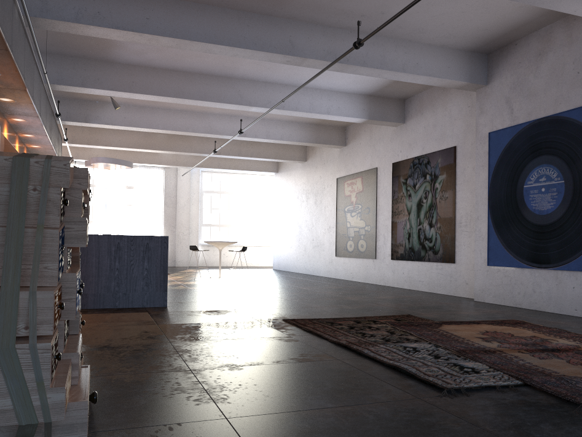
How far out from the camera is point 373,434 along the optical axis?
242 centimetres

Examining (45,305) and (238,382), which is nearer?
(45,305)

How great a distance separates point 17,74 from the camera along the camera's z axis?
20.5 ft

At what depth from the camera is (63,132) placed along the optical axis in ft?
40.5

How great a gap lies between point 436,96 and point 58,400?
31.5 feet

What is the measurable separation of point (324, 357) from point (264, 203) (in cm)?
1858

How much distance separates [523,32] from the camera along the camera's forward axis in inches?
307

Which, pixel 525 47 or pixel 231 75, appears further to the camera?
pixel 231 75

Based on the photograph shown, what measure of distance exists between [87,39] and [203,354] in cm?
629

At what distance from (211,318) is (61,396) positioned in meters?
4.21

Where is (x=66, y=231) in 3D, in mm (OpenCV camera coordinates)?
(-1119, 64, 2758)

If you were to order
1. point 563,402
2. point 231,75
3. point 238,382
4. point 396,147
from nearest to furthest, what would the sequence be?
point 563,402 < point 238,382 < point 231,75 < point 396,147

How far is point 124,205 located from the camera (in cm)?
2061

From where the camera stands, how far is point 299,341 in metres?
4.83

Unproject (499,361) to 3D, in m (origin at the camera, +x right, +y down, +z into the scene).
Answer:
(1.52, 1.04, 3.86)

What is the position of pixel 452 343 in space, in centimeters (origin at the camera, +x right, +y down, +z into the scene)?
(140, 108, 464)

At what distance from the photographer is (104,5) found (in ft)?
22.3

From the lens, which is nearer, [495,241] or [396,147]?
[495,241]

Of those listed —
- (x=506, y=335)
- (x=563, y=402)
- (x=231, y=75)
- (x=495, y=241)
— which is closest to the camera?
(x=563, y=402)

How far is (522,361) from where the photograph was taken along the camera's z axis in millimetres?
3894

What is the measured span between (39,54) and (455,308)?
21.5 feet

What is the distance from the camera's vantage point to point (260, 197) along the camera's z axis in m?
22.5

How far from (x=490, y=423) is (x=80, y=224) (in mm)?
2257
